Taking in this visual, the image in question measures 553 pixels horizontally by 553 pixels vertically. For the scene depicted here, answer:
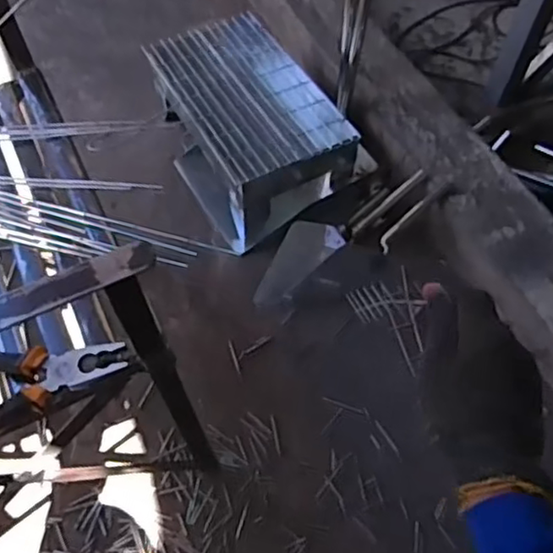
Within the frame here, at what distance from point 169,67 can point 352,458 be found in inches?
28.83

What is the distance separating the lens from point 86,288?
1.348ft

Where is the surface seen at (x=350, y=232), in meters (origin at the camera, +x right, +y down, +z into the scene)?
(0.123, -0.076, 1.078)

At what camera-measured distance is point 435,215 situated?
3.585 feet

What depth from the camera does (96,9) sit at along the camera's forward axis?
1.525m

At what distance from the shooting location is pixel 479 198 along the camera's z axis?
42.03 inches

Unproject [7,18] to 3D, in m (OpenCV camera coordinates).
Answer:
(-0.298, -0.286, 0.672)

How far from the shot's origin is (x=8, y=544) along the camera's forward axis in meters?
0.853

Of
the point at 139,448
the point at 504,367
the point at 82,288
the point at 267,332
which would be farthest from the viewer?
the point at 267,332

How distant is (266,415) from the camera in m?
0.967

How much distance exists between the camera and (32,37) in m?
1.411

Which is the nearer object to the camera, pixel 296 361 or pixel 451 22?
pixel 296 361

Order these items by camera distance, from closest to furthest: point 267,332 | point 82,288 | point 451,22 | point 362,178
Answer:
point 82,288
point 267,332
point 362,178
point 451,22

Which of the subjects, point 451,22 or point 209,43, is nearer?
point 209,43

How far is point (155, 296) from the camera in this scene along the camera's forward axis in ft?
3.455

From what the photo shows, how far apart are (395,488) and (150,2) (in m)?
1.248

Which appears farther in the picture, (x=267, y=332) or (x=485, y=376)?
(x=267, y=332)

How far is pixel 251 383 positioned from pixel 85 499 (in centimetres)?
28.6

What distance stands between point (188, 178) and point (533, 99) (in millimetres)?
780

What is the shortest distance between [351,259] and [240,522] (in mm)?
433

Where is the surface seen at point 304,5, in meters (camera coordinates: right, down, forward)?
(0.062, -0.590, 1.352)

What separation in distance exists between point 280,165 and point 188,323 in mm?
296

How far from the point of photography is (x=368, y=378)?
1.003 m
